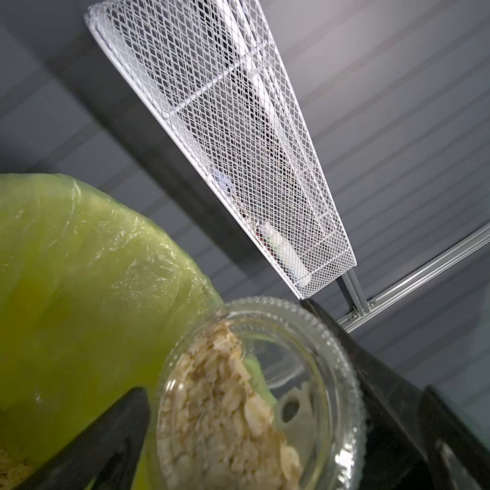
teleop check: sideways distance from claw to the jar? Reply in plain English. Centering the tool tip on the jar calls for a sideways translation of 0.3 inches to the right.
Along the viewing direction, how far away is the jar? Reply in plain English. The range from the camera to the jar is 3.6 inches.
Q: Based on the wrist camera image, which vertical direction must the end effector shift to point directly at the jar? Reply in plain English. Judging by the wrist camera, the tool tip reaches alignment with the jar by moving up.
